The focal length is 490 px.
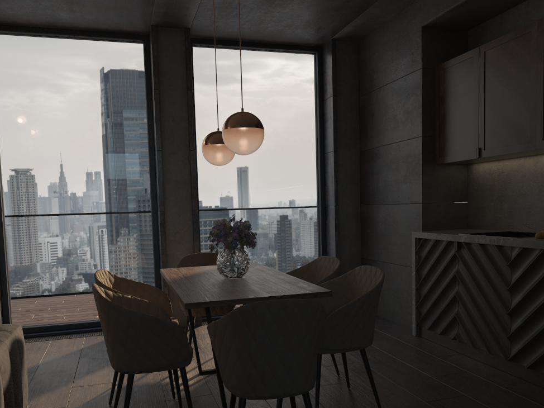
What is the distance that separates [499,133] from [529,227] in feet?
2.65

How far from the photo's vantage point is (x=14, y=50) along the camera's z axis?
15.9ft

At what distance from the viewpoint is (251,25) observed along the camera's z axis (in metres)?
5.06

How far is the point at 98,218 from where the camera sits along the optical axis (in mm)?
5047

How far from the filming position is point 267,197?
559cm

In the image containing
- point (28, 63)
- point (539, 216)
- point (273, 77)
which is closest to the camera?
point (539, 216)

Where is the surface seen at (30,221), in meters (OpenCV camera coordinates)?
(-2.39, 0.18, 4.86)

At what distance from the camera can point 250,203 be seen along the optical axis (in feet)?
18.1

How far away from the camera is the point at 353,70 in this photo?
562cm

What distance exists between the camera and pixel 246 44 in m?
5.50

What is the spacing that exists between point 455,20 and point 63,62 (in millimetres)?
3679

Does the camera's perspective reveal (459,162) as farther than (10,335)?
Yes

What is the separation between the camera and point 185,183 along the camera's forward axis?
16.6ft

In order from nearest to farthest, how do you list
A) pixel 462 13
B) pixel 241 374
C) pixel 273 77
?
pixel 241 374 < pixel 462 13 < pixel 273 77

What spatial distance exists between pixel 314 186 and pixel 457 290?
228 centimetres

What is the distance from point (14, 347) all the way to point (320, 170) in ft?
12.8

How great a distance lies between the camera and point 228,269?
3.04 meters

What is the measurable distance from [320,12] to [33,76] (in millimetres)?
2827

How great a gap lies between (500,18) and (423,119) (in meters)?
0.98

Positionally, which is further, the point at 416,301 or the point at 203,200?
the point at 203,200

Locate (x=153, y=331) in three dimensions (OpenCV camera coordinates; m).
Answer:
(-0.59, 0.64, 2.42)

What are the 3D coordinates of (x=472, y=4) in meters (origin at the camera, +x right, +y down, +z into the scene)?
(1.58, -1.56, 4.06)

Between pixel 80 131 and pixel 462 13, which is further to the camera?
pixel 80 131
